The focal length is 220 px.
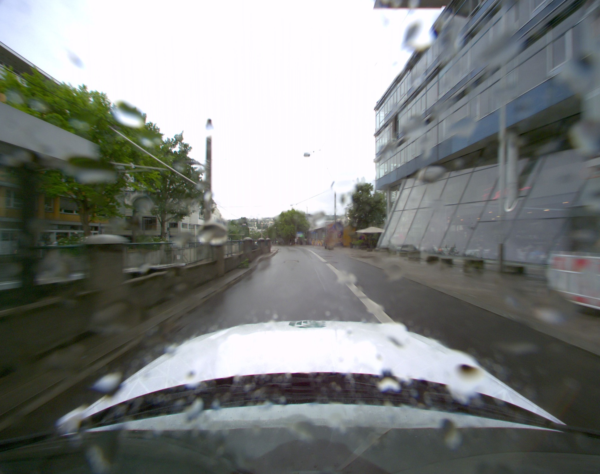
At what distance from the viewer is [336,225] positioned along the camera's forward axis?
39442 mm

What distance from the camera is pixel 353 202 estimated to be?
126ft

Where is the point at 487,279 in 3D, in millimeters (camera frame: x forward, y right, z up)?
(7300, 5950, -1416)

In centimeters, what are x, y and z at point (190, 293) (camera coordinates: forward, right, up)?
(568, -289, -144)

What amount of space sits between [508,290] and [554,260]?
1557 mm

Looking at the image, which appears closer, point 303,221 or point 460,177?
point 460,177

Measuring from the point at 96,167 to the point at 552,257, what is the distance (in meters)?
8.58

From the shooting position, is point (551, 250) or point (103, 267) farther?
point (551, 250)

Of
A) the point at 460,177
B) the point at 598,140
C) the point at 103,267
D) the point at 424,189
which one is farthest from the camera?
the point at 424,189

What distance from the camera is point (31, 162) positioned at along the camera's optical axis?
9.32ft

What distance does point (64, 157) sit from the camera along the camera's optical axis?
3.08 metres

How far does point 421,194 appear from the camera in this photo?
2024 cm

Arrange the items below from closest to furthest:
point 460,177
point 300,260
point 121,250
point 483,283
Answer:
1. point 121,250
2. point 483,283
3. point 300,260
4. point 460,177

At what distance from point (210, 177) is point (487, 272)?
454 inches

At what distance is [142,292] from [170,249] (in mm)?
1296

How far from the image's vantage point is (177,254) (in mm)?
5603

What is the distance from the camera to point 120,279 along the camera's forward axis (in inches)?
140

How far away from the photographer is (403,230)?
75.9 feet

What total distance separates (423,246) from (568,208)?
63.0 feet

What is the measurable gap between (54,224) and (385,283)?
1478 inches

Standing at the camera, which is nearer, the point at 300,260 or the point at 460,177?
the point at 300,260

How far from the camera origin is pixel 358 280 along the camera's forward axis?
25.3ft

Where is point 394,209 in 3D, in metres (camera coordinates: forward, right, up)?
(23.39, 9.40, 2.68)
